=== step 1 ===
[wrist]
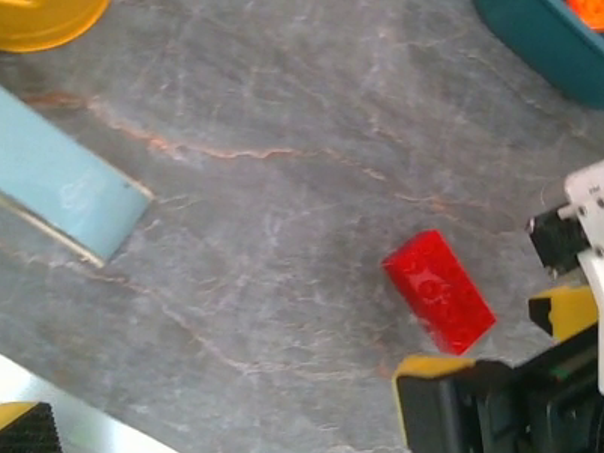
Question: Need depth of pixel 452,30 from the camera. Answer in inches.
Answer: 14.3

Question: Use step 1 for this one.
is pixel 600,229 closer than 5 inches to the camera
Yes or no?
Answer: no

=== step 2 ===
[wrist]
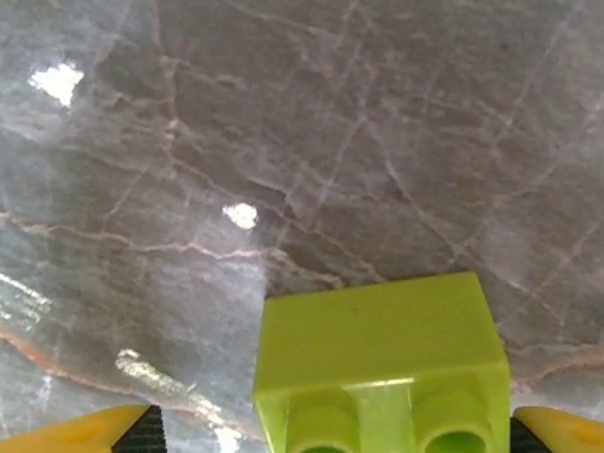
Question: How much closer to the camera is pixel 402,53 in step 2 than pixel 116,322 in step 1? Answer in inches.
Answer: 8.6

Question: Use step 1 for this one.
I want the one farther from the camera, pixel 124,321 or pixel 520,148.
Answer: pixel 520,148

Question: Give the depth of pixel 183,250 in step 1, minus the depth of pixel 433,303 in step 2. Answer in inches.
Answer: 8.6

